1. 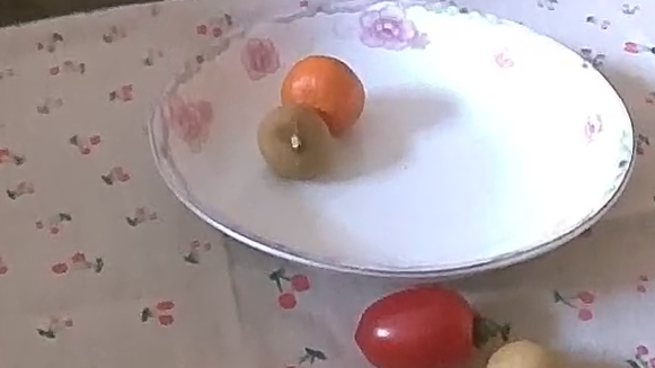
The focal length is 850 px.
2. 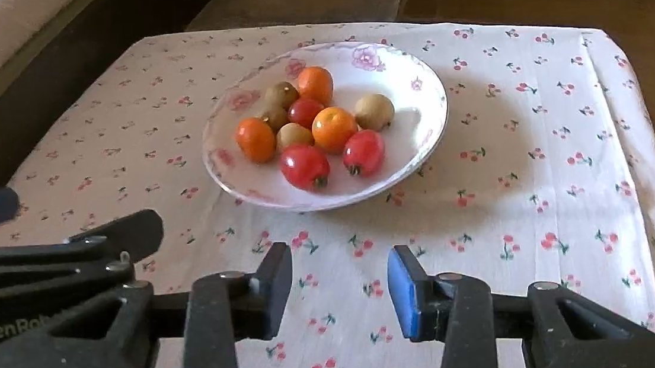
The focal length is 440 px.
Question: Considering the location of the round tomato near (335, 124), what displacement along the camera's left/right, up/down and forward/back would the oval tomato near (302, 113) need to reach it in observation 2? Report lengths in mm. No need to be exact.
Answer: 25 mm to the right, 10 mm down, 29 mm back

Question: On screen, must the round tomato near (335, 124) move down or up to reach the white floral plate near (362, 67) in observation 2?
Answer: Up

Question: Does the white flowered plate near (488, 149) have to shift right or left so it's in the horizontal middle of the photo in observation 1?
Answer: Left

